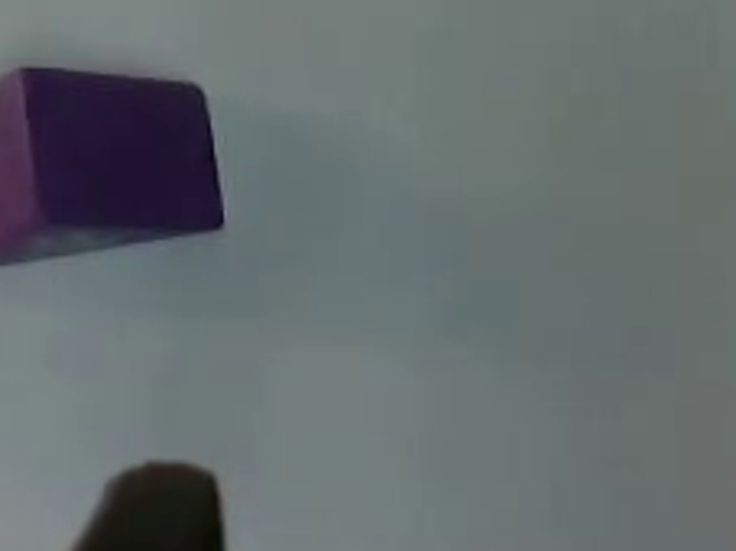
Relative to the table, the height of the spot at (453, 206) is 0.0 inches.
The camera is 14.2 inches above the table.
